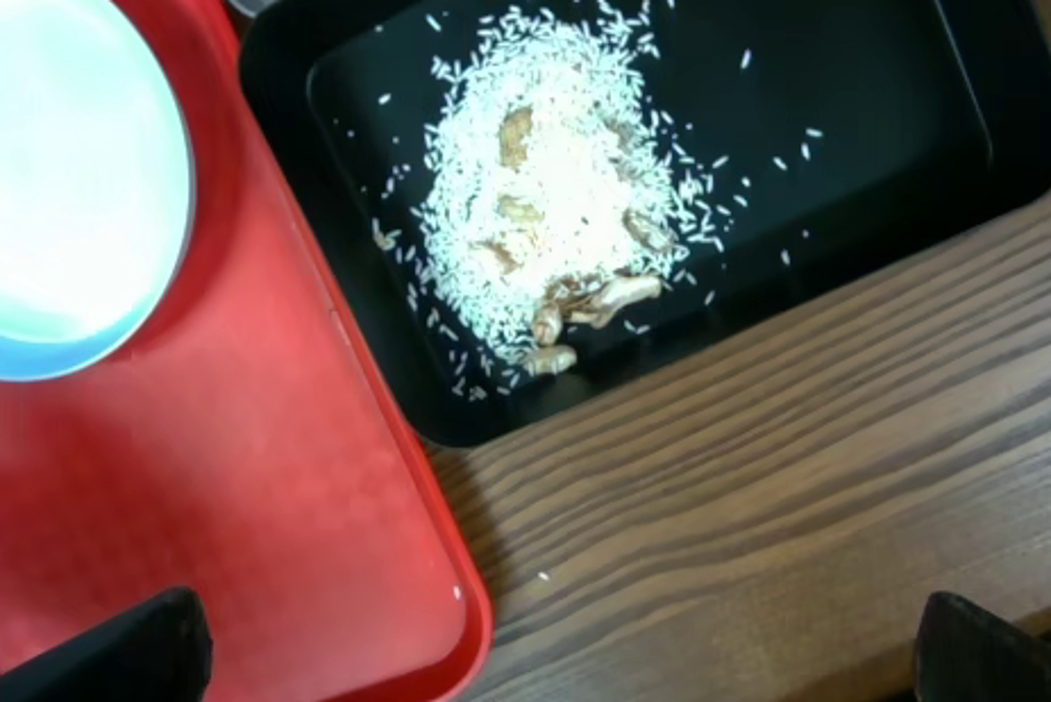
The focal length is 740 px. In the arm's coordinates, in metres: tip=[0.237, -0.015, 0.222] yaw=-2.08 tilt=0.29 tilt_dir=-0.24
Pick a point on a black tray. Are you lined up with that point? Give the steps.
Black tray: at (893, 30)
Spot straight below the gripper: (603, 356)
Error right in the picture ≈ 0.112 m
Error up in the picture ≈ 0.132 m
Picture right, in the arm's axes = (cos(yaw), sin(yaw)) = (cos(-2.08), sin(-2.08)) = (-0.487, -0.873)
Picture up, in the arm's axes = (-sin(yaw), cos(yaw)) = (0.873, -0.487)
Move = error right * picture right + error up * picture up = 0.112 * (-0.487, -0.873) + 0.132 * (0.873, -0.487) = (0.061, -0.162) m
New position = tip + move = (0.237, -0.015) + (0.061, -0.162) = (0.298, -0.177) m
Distance to move = sqrt(0.061^2 + (-0.162)^2) = 0.173 m
Lined up (within 0.02 m)? 0.173 >= 0.02, so no
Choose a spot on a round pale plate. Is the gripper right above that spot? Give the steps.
Round pale plate: at (19, 173)
Spot straight below the gripper: (603, 356)
Error right in the picture ≈ -0.266 m
Error up in the picture ≈ 0.077 m
Picture right, in the arm's axes = (cos(yaw), sin(yaw)) = (cos(-2.08), sin(-2.08)) = (-0.487, -0.873)
Picture up, in the arm's axes = (-sin(yaw), cos(yaw)) = (0.873, -0.487)
Move = error right * picture right + error up * picture up = -0.266 * (-0.487, -0.873) + 0.077 * (0.873, -0.487) = (0.197, 0.195) m
New position = tip + move = (0.237, -0.015) + (0.197, 0.195) = (0.434, 0.180) m
Distance to move = sqrt(0.197^2 + 0.195^2) = 0.277 m
Lined up (within 0.02 m)? 0.277 >= 0.02, so no
